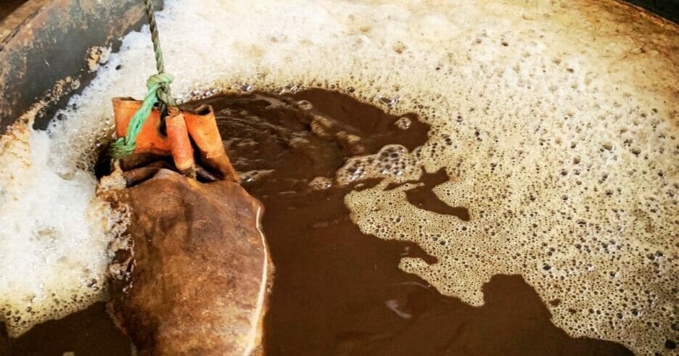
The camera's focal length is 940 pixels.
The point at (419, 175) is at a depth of 6.8 feet.
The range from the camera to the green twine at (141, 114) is 5.6 feet.
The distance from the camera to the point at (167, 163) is 5.9 feet.
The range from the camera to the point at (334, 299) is 5.9 feet.
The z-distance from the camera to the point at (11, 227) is 6.0 feet.
